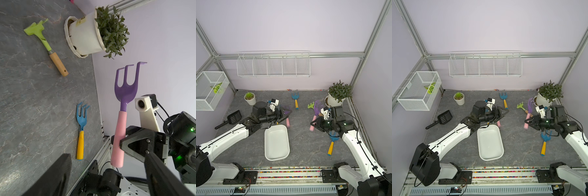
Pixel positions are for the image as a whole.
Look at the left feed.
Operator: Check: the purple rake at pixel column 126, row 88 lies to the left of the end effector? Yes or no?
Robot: No.
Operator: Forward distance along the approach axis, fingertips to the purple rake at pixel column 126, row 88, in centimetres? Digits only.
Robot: 13.8
